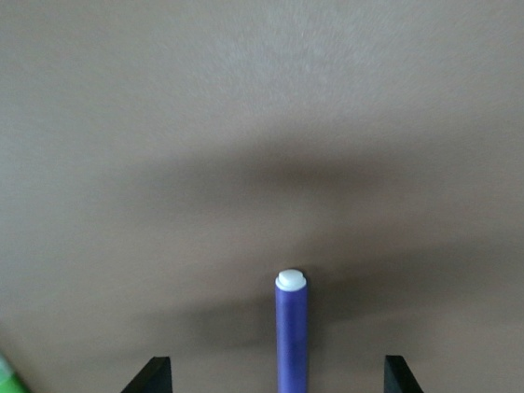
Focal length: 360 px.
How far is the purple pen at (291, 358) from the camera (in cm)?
18.0
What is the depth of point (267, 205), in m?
0.16
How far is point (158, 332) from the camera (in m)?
0.18
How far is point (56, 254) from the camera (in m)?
0.17
